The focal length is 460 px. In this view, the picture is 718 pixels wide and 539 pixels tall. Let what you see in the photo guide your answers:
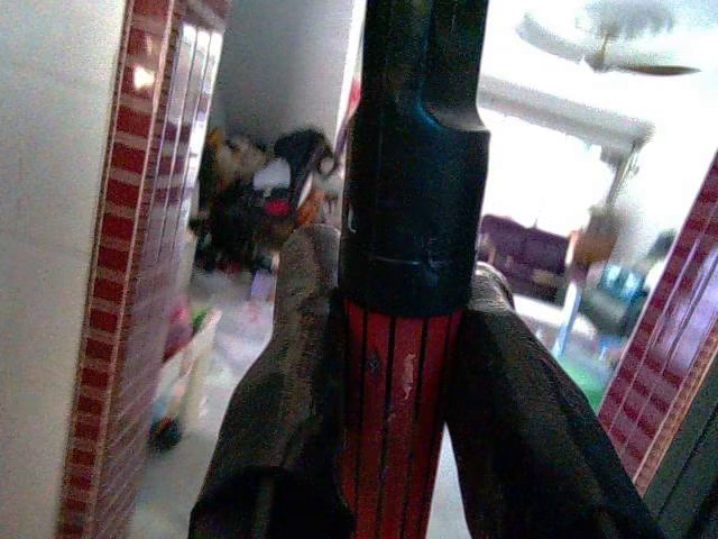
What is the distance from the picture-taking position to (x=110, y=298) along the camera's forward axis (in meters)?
0.661

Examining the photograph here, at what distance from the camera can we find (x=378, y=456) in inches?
3.32

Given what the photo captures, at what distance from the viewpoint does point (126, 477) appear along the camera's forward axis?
0.856 m

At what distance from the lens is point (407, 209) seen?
0.065 m

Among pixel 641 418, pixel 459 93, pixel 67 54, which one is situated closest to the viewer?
pixel 459 93

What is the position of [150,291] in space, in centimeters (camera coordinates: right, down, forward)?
(-33.7, 3.8, 72.7)

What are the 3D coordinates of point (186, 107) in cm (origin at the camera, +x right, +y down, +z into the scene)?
(-25.4, -23.1, 65.9)

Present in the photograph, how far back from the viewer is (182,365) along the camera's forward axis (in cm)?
113.5

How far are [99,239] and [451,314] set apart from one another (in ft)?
2.240

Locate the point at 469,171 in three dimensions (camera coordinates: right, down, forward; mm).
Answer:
(15, -14, 66)

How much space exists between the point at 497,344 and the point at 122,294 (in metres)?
0.690

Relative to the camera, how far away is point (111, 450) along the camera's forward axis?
0.753 m

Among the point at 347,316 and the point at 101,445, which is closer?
the point at 347,316

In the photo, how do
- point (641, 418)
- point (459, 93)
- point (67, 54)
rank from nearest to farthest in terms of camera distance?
point (459, 93) → point (67, 54) → point (641, 418)

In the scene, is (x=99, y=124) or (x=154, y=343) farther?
(x=154, y=343)

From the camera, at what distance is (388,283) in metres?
0.068

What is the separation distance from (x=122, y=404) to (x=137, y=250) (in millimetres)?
278

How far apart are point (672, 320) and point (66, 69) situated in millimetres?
1004

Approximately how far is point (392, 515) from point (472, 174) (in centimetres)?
6.8

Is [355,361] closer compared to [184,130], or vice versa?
[355,361]

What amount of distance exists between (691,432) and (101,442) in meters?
0.927

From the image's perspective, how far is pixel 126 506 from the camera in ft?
2.974

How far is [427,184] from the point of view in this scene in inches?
2.49
